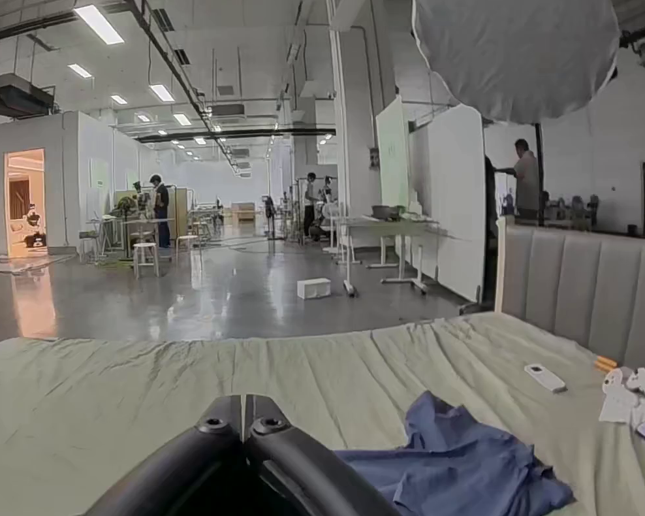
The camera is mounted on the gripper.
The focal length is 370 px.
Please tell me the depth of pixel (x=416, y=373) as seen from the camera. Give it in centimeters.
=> 97.9 centimeters.
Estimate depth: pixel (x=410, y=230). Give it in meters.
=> 3.800 meters.
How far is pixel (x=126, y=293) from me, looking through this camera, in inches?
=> 148.9 inches.
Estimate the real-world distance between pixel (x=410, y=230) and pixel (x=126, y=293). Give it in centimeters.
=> 317.9 centimeters.
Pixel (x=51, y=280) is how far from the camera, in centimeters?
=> 418.8 centimeters.
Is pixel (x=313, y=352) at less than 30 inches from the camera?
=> Nope.
